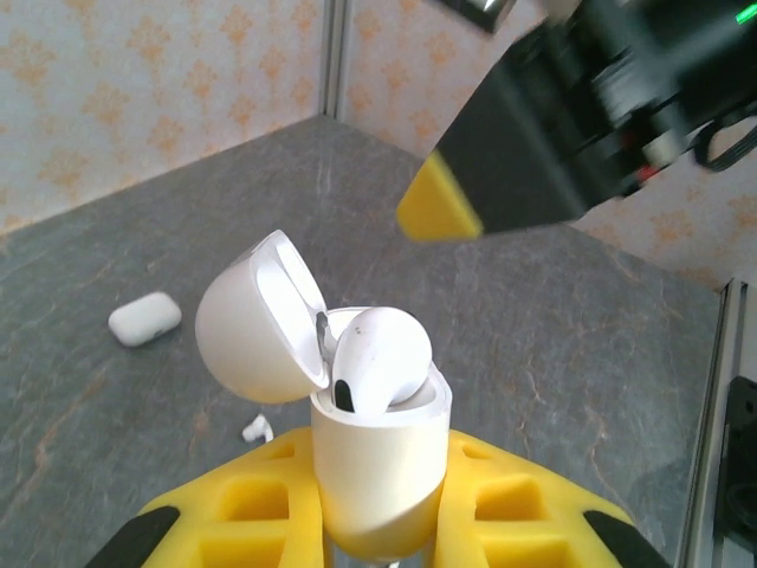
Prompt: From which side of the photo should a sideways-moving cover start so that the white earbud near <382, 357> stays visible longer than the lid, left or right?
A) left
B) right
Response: A)

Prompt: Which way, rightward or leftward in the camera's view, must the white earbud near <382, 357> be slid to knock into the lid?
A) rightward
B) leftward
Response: B)

